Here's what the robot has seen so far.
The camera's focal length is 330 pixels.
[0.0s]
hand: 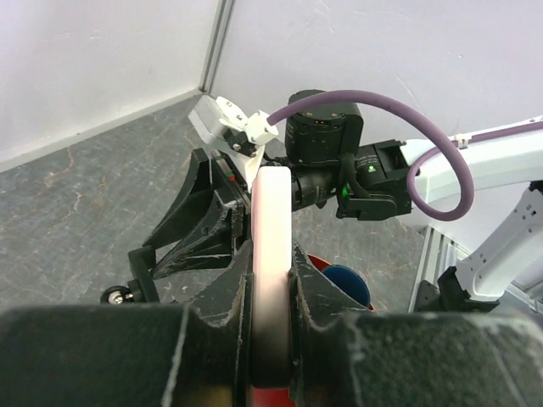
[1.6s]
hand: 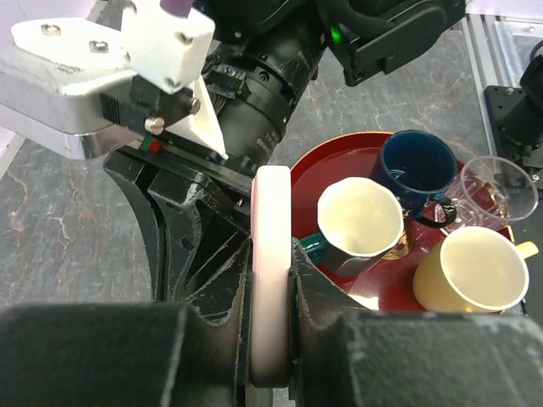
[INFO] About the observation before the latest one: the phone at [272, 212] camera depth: 0.105 m
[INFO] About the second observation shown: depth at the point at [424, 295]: 0.362 m
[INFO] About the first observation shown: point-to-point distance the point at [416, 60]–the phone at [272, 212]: 0.724 m
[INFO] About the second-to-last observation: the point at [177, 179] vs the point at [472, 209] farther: the point at [472, 209]
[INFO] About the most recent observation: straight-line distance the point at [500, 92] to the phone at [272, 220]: 0.608 m
